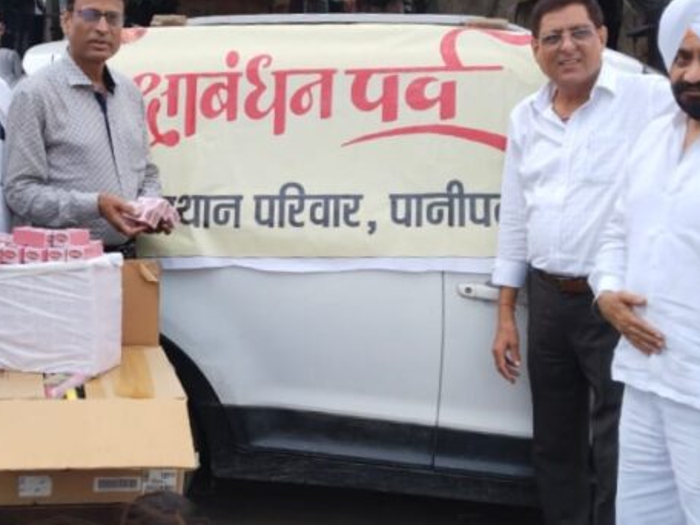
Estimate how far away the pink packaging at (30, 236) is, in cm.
350.5
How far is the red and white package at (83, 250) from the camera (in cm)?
348.4
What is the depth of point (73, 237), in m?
3.49
